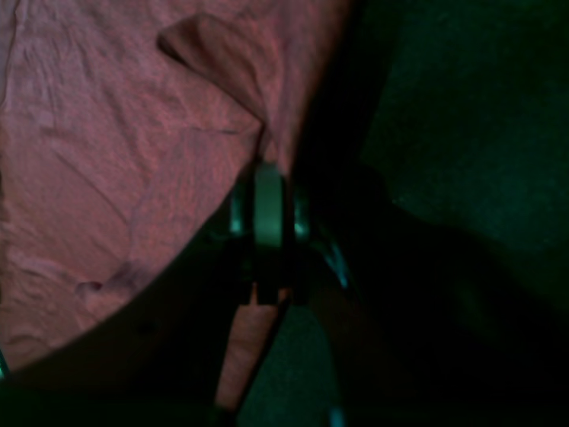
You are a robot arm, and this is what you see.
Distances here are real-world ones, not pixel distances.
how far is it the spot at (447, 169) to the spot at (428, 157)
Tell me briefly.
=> Looks like 0.007 meters.
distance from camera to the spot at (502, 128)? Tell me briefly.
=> The depth is 0.091 meters.
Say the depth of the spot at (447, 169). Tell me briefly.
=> It's roughly 0.100 meters from the lens.
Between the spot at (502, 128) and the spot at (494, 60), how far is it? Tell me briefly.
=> The distance is about 0.018 meters.
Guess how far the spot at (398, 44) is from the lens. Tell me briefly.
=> I'd estimate 0.100 meters.
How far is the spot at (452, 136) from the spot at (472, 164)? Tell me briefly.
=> It comes to 0.010 meters.
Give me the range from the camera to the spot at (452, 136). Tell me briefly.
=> 0.098 meters, roughly.
